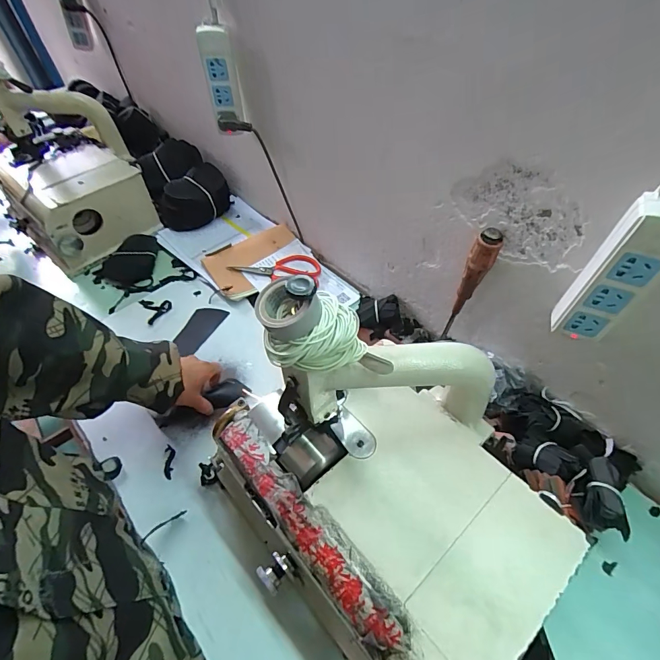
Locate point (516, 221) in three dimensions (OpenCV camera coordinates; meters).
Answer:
(0.221, -0.129, 0.470)

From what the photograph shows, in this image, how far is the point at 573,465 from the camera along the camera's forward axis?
1.631ft

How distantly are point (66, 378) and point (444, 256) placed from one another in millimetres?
516

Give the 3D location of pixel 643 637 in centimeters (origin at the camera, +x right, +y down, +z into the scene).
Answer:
(35.4, 34.7, 44.8)

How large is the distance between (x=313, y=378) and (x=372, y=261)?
426 mm

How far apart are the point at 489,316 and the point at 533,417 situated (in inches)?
6.02

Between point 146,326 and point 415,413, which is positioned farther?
point 146,326

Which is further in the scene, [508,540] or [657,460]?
[657,460]

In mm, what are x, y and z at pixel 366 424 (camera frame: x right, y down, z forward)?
(42, 110, 462)

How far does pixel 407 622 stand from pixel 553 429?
32.7 cm

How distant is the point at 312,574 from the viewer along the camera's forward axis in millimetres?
385

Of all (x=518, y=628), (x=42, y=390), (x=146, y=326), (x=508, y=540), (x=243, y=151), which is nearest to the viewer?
(x=518, y=628)

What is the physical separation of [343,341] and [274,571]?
1.018 feet

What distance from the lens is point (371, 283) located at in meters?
0.765

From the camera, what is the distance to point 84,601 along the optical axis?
0.977ft

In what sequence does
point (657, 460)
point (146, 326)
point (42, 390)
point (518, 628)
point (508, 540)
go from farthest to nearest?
point (146, 326) → point (657, 460) → point (42, 390) → point (508, 540) → point (518, 628)

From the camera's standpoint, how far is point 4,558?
0.804ft

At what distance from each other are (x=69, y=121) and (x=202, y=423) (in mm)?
795

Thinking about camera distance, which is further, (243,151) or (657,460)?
(243,151)

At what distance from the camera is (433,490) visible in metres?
0.413

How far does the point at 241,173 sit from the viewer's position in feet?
2.938

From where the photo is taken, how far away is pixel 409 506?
0.403 meters

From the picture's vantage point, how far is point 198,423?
0.618 metres
